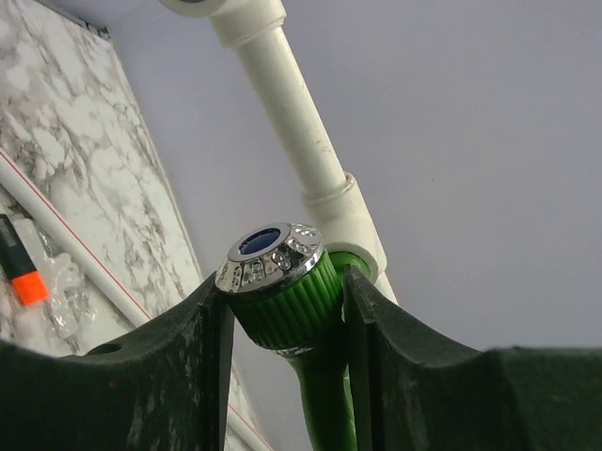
<question>If I'm looking through this camera, how far away is the surface at [277, 32]?</question>
<answer>By my estimate, the surface at [277, 32] is 0.16 m from the camera.</answer>
<question>If I'm looking through this camera, how far away is the surface at [212, 384]?</question>
<answer>By my estimate, the surface at [212, 384] is 0.10 m from the camera.</answer>
<question>If I'm looking through this camera, how far away is the surface at [573, 169]?</question>
<answer>By my estimate, the surface at [573, 169] is 0.59 m from the camera.</answer>
<question>If I'm looking through this camera, how far away is the surface at [313, 166]?</question>
<answer>By my estimate, the surface at [313, 166] is 0.19 m from the camera.</answer>
<question>If I'm looking through this camera, how far away is the surface at [257, 334]?</question>
<answer>By my estimate, the surface at [257, 334] is 0.12 m from the camera.</answer>
<question>If I'm looking through this camera, how far away is the surface at [271, 139]?</question>
<answer>By my estimate, the surface at [271, 139] is 0.72 m from the camera.</answer>
